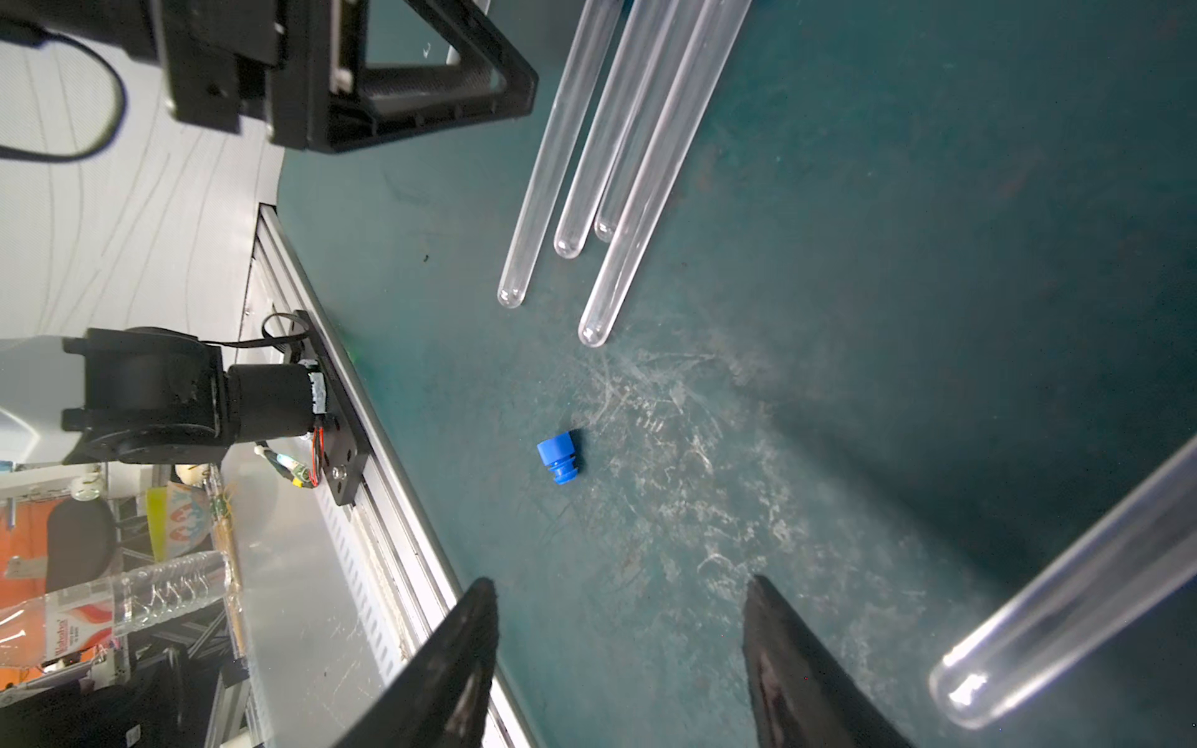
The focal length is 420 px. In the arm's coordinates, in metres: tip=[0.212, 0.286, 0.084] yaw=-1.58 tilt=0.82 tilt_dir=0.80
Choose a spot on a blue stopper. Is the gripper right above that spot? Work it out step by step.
Blue stopper: at (555, 450)
Spot straight below the gripper: (740, 523)
Gap right in the picture ~ -0.086 m
Gap up in the picture ~ 0.018 m
Picture right, in the arm's axes = (cos(yaw), sin(yaw)) = (cos(-1.58), sin(-1.58)) = (-0.009, -1.000)
Picture up, in the arm's axes = (-sin(yaw), cos(yaw)) = (1.000, -0.009)
Move = gap right * picture right + gap up * picture up = -0.086 * (-0.009, -1.000) + 0.018 * (1.000, -0.009) = (0.019, 0.086) m
New position = tip + move = (0.212, 0.286) + (0.019, 0.086) = (0.231, 0.372) m
Distance to move = sqrt(0.019**2 + 0.086**2) = 0.088 m
Lined up (within 0.02 m)? 0.088 >= 0.02, so no
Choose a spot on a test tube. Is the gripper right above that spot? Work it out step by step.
Test tube: at (571, 86)
Spot straight below the gripper: (740, 523)
Gap right in the picture ~ -0.080 m
Gap up in the picture ~ 0.184 m
Picture right, in the arm's axes = (cos(yaw), sin(yaw)) = (cos(-1.58), sin(-1.58)) = (-0.009, -1.000)
Picture up, in the arm's axes = (-sin(yaw), cos(yaw)) = (1.000, -0.009)
Move = gap right * picture right + gap up * picture up = -0.080 * (-0.009, -1.000) + 0.184 * (1.000, -0.009) = (0.185, 0.078) m
New position = tip + move = (0.212, 0.286) + (0.185, 0.078) = (0.397, 0.364) m
Distance to move = sqrt(0.185**2 + 0.078**2) = 0.201 m
Lined up (within 0.02 m)? 0.201 >= 0.02, so no
